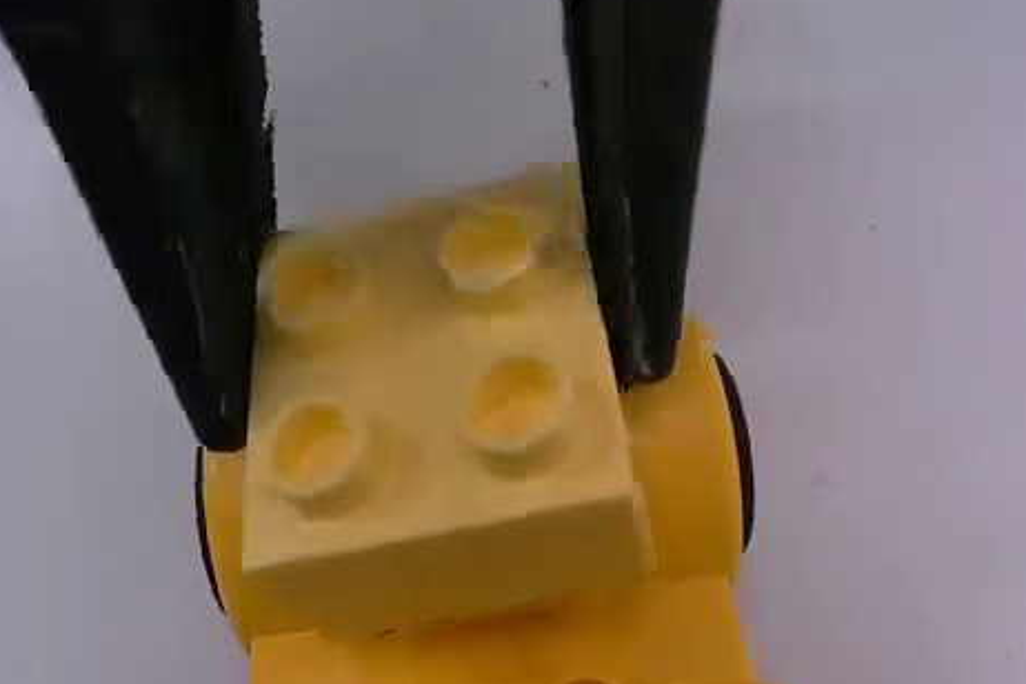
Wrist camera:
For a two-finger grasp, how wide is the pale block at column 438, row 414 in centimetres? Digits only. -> 3.1
